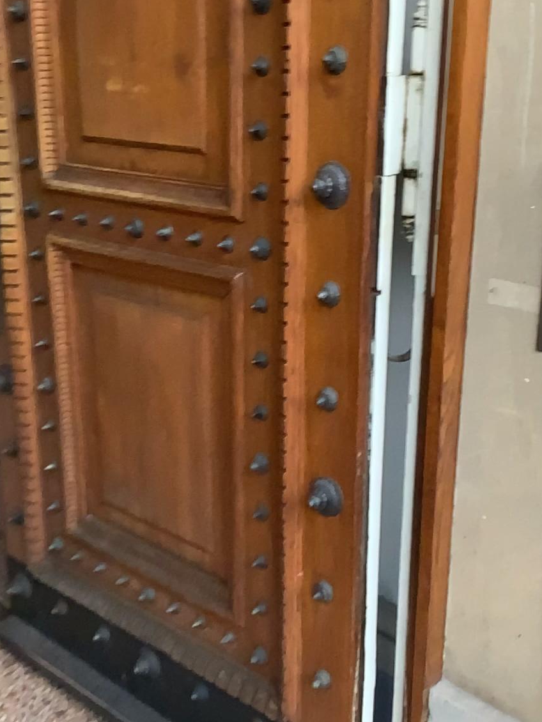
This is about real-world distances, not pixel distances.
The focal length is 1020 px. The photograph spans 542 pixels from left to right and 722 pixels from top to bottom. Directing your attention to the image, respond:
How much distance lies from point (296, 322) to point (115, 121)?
63cm

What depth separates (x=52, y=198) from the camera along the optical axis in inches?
89.6

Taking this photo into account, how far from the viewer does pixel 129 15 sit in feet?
6.60

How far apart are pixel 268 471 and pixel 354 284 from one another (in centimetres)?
46

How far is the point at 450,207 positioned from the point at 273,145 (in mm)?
360

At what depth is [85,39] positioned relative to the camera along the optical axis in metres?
2.12

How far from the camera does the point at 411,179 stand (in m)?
1.66

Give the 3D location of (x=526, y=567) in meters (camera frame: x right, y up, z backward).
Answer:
(0.42, -0.34, -1.68)

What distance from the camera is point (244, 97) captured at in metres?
1.84

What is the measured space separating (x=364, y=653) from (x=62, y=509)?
94 centimetres

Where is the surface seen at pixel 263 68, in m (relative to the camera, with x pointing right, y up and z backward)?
(-0.01, 0.51, -1.80)

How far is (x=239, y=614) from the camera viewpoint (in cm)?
213

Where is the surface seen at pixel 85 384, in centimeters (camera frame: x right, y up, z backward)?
(-43, -6, -238)

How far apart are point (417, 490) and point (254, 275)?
19.5 inches

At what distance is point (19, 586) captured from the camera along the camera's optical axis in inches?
118

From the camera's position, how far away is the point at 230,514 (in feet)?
6.90

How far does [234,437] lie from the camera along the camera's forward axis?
2041mm
